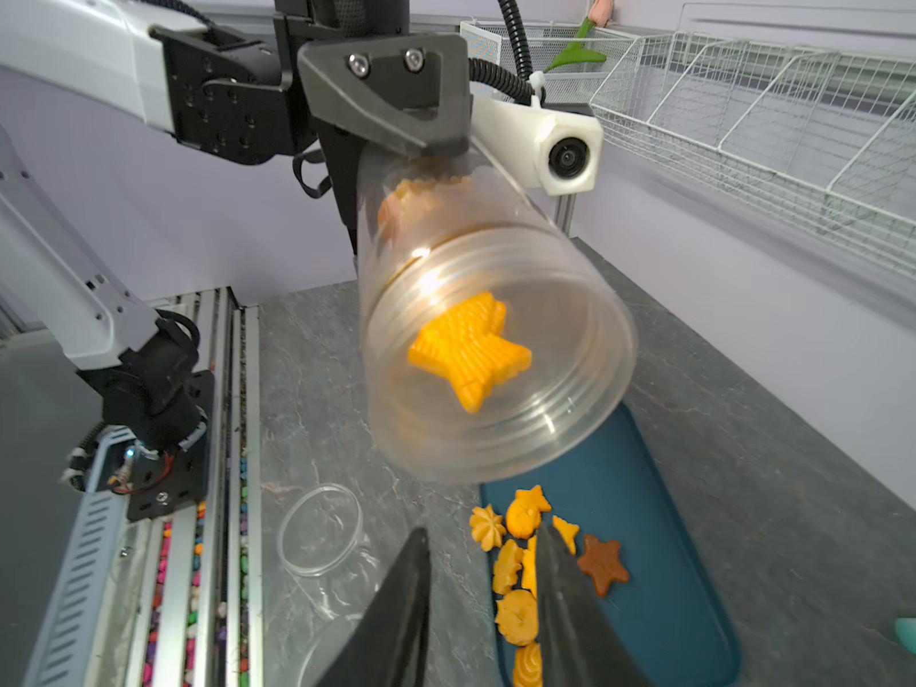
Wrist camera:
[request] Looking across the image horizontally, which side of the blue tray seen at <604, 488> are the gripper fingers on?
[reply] Left.
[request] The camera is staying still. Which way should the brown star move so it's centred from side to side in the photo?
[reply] Left.
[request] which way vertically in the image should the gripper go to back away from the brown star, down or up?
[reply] Up.
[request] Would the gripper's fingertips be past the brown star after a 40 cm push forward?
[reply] Yep.
